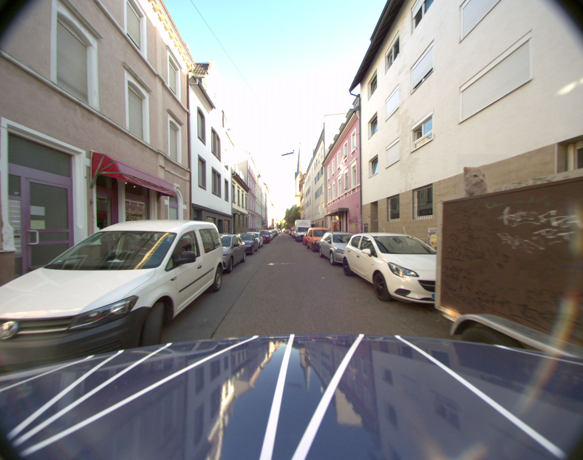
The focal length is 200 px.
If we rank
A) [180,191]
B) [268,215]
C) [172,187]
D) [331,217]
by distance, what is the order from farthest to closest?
[268,215]
[331,217]
[180,191]
[172,187]

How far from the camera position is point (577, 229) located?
1.52 metres

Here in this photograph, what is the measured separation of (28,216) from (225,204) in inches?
614

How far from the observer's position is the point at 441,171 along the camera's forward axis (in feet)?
26.0

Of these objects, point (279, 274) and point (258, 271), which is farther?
point (258, 271)

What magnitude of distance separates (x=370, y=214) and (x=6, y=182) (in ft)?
50.5

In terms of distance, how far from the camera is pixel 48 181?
17.1 ft

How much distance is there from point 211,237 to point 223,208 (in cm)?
1493

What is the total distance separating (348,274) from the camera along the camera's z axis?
6.66m

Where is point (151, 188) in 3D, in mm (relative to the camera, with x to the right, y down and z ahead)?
(-5288, -1649, 7691)

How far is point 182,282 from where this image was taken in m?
3.42

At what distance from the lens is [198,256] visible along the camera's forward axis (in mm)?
4232

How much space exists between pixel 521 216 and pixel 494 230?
27 cm

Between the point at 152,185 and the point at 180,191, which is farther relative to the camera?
the point at 180,191

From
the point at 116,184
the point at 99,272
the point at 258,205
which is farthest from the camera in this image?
the point at 258,205

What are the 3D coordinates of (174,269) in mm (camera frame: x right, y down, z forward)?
(-1793, 572, 3107)

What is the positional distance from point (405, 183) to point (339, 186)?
1278 centimetres

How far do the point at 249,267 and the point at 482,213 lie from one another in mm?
8598

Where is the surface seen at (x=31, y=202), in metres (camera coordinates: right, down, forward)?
(-6.23, -0.72, 4.89)

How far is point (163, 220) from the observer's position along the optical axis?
9.82 metres

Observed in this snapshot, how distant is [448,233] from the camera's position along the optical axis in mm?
2633

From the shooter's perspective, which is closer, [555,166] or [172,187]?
[555,166]

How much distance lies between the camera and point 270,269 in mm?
8858
